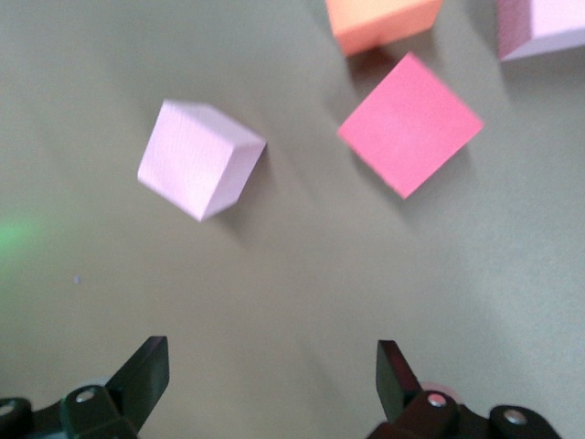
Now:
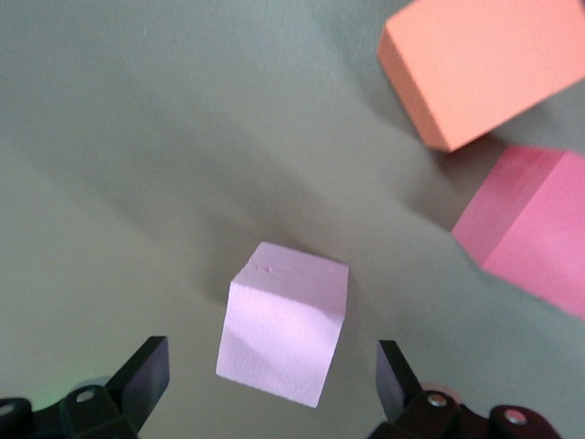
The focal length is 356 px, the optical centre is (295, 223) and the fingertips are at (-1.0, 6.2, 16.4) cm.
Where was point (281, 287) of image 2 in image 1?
[200, 117]
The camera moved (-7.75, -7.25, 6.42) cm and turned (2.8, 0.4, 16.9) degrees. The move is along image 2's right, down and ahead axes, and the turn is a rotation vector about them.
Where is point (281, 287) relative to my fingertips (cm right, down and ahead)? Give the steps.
Same point in image 1: (200, 117)
Lens distortion: small
Corrected for the turn = (200, 117) rotated by (-2.8, -0.4, -16.9) degrees = (174, 167)
Shift in y = 167 - 287 = -120 px
Pixels from centre = 167 - 223 = -56 px
Depth = (focal length * move down - pixels from centre * move ahead) / shift = (356 * (-7.25) - (-56) * 6.42) / (-120) = (-2581 - (-359.52)) / (-120) = -2221.48 / (-120) = 18.5 cm
Right of the camera = (x - centre x) * depth / focal length = (281 - 295) * 18.5 / 356 = -0.7 cm
Down from the camera = (y - centre y) * depth / focal length = (287 - 223) * 18.5 / 356 = 3.3 cm
Offset = (right, down, depth) - fingertips = (-0.7, 3.3, 18.5) - (-1.0, 6.2, 16.4) = (0.3, -2.9, 2.1) cm
Between the fingers? no
